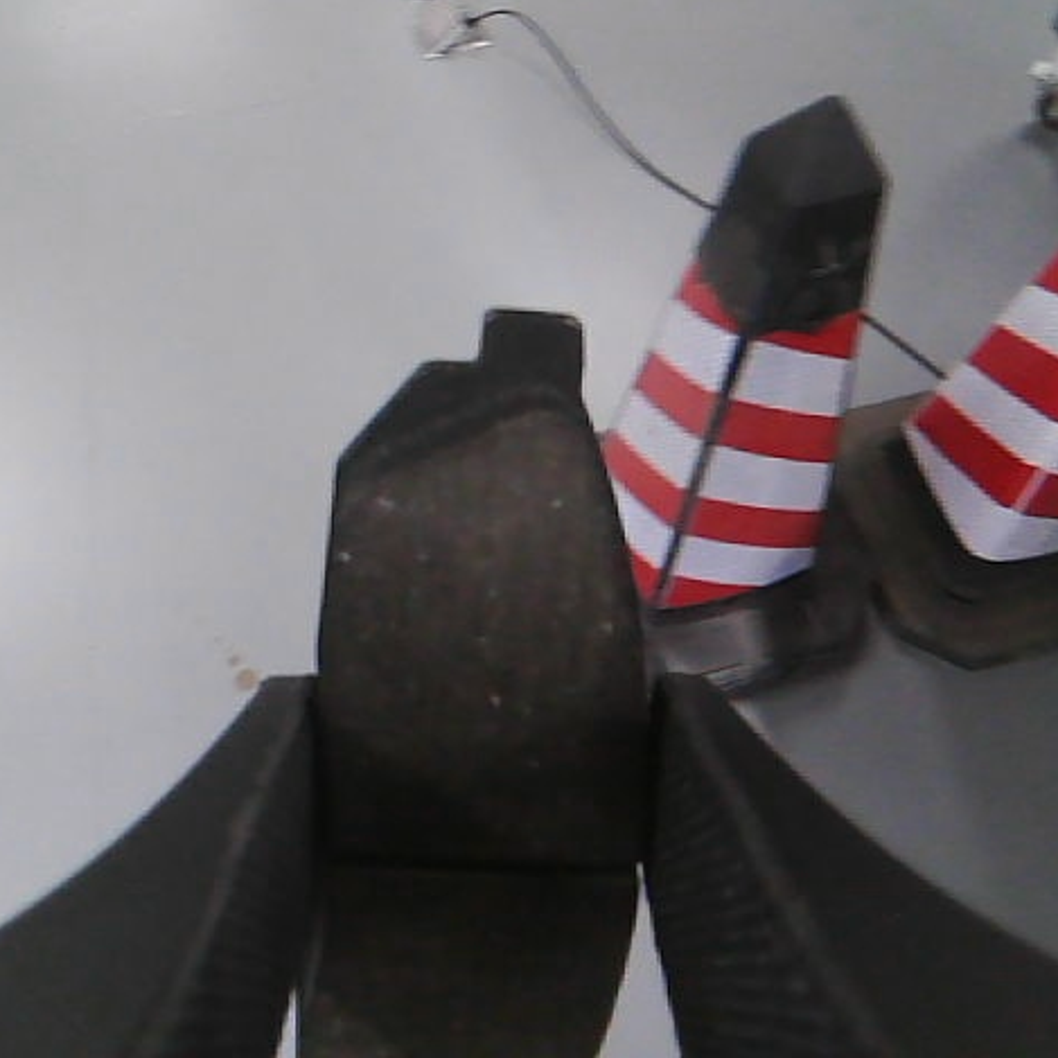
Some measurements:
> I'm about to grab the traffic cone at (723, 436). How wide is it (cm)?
20.3
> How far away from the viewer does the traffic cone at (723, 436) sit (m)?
1.002
